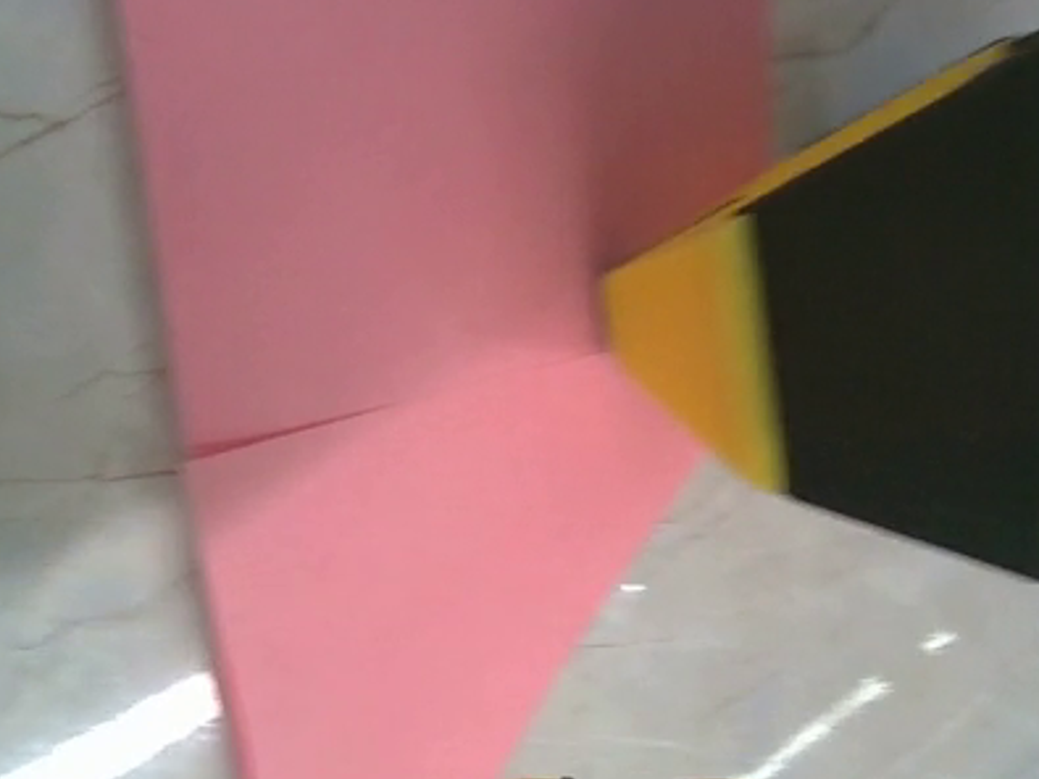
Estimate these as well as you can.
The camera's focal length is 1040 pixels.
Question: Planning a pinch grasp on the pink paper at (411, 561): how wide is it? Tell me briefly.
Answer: Around 6.4 cm across.

